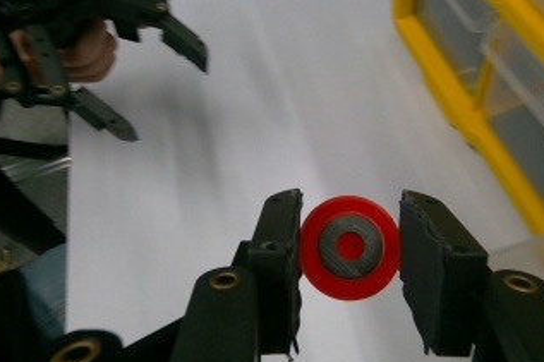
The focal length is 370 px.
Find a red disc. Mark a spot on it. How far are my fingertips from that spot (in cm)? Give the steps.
Where the fingertips would meet: pixel (342, 220), depth ≈ 11.2 cm
Red disc: pixel (342, 289), depth ≈ 8.5 cm
Forward = object depth − fingertip depth = 8.5 − 11.2 = -2.7 cm
Right of the fingertips ≈ -0.2 cm
Down from the fingertips ≈ 1.4 cm
Total distance = √(forward² + right² + down²) = √((-2.7)² + (-0.2)² + 1.4²) = 3.0 cm
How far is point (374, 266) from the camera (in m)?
0.086
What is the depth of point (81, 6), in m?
0.243
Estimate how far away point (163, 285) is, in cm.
27.6
